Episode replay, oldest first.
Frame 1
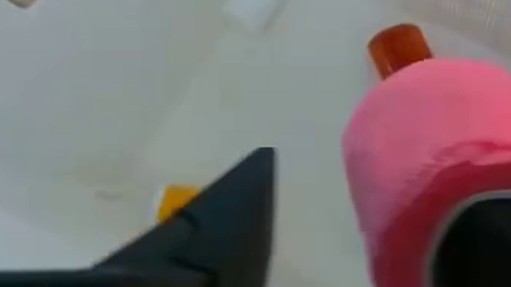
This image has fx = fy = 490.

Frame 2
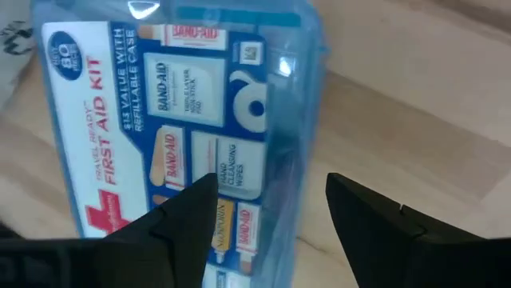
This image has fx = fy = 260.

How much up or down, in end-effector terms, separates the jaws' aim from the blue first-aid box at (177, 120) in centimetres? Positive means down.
-2.5
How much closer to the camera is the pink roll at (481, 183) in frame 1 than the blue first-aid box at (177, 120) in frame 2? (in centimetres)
3.0
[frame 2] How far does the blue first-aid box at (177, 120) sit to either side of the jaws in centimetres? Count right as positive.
-4.5
